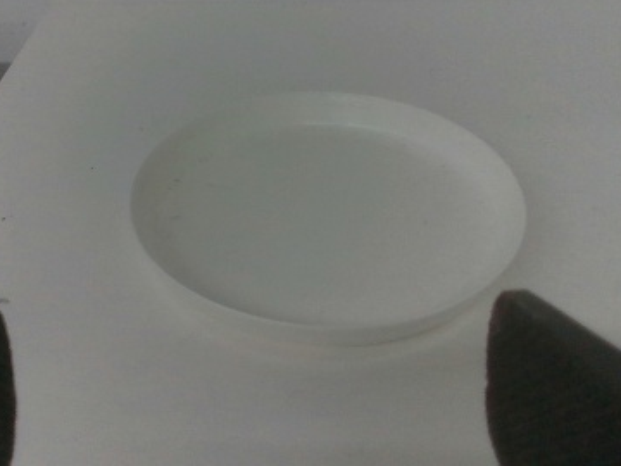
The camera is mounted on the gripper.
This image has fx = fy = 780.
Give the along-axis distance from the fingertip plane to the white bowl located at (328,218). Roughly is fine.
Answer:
Estimated 25 cm.
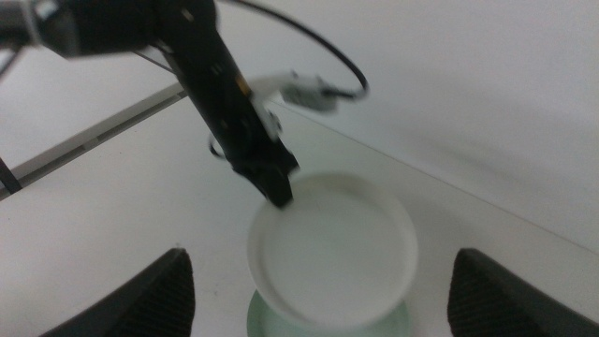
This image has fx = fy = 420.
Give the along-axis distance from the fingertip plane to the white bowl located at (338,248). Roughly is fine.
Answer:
Estimated 31 cm.
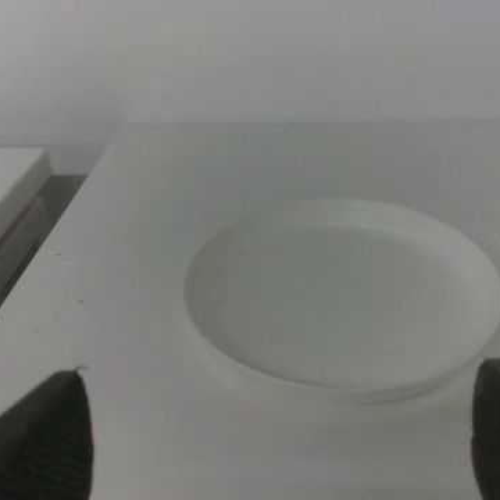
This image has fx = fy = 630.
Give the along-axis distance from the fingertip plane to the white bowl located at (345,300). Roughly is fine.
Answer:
Estimated 25 cm.
